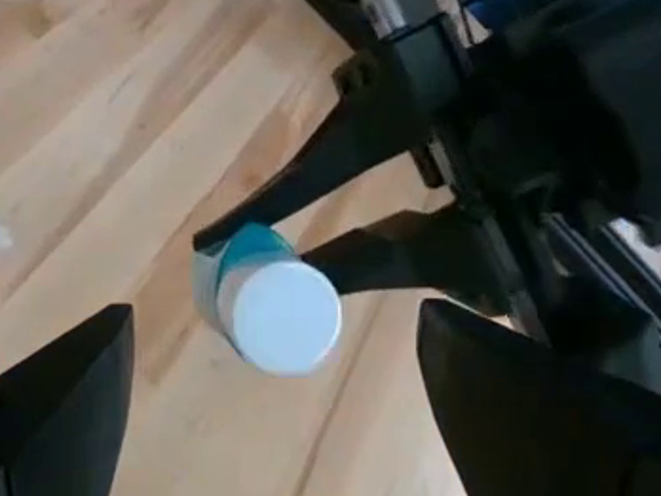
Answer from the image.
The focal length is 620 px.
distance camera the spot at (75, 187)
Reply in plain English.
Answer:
From the lens, the spot at (75, 187) is about 31.9 centimetres away.
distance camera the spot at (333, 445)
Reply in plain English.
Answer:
From the lens, the spot at (333, 445) is about 37.4 centimetres away.
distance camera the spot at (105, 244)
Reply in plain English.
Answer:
From the lens, the spot at (105, 244) is about 32.0 centimetres away.
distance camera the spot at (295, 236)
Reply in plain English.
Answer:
From the lens, the spot at (295, 236) is about 40.7 centimetres away.
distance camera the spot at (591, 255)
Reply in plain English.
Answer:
From the lens, the spot at (591, 255) is about 60.0 centimetres away.
